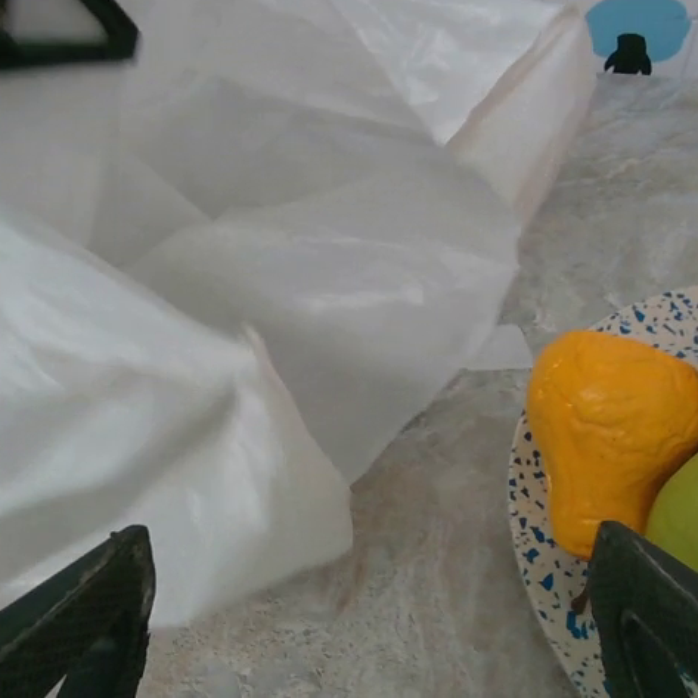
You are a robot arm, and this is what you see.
<question>The yellow fruit located at column 616, row 409 would end up on which side, left or right, if the picture were turned through 360°?</question>
<answer>right</answer>
<question>If the yellow fruit located at column 616, row 409 is the target, is a leftward correction in the camera view the wrong move?</question>
<answer>yes</answer>
